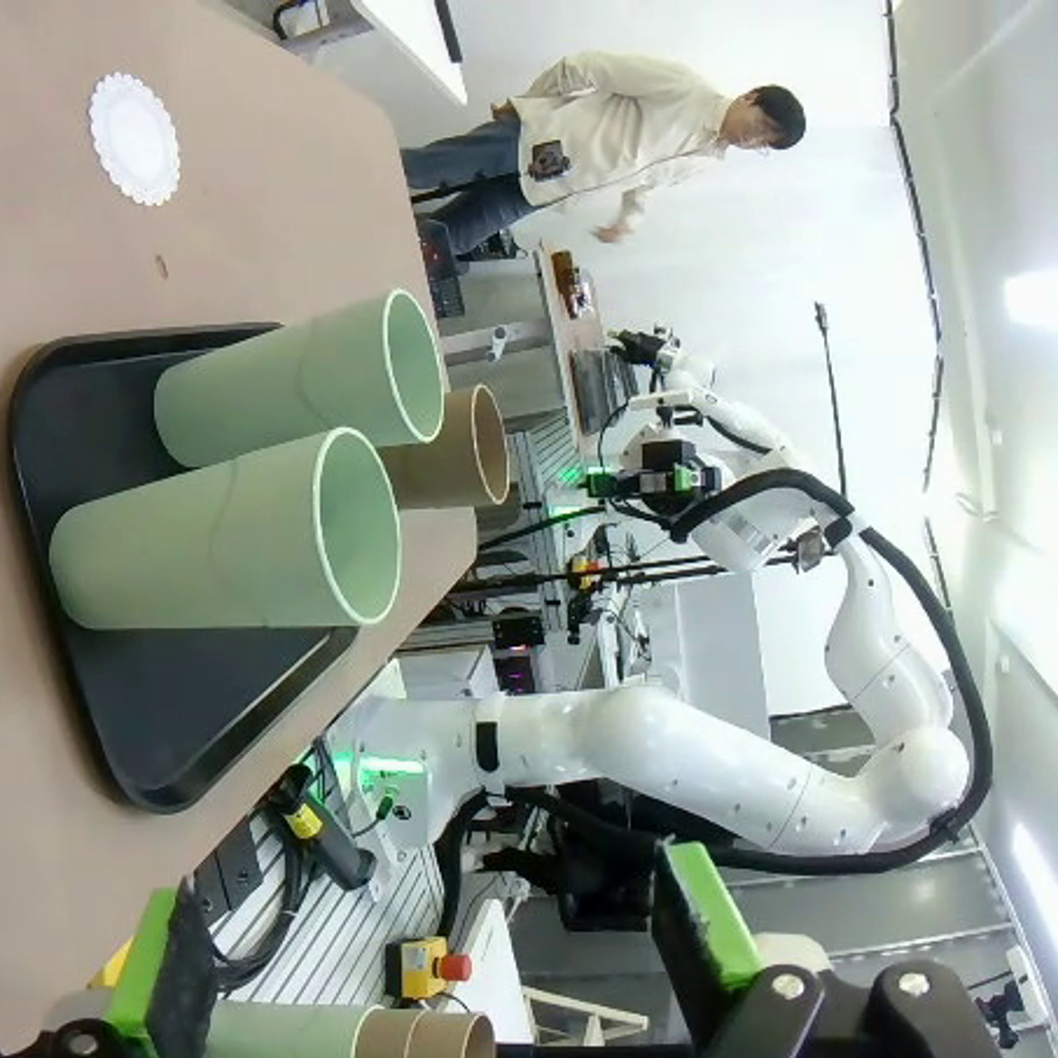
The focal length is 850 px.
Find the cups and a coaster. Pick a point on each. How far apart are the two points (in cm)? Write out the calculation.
Cups: at (272, 391), depth ≈ 44.7 cm
Coaster: at (136, 138), depth ≈ 47.5 cm
Difference in the image plane ≈ 21.0 cm
Depth difference = 47.5 - 44.7 = 2.8 cm
Distance = √(difference in the image plane² + depth difference²) = √(21.0² + 2.8²) = 21.2 cm
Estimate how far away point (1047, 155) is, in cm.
215.3
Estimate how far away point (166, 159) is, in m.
0.506
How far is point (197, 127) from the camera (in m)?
0.546
